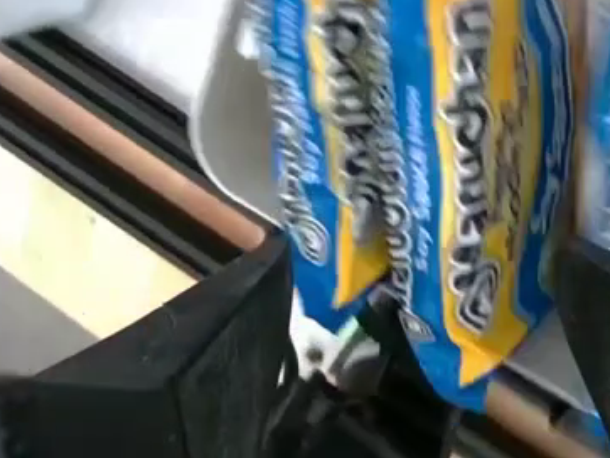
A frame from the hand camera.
Question: How far does the camera sit from the packet at pixel <470, 31>? Answer in a sentence.
Answer: I'd say 5.0 inches.

Question: how much do i slide the jaws over and up or down so they're lined up on the packet at pixel <470, 31>
Answer in a sentence.
Answer: I'd say 0.4 inches right and 1.6 inches up.

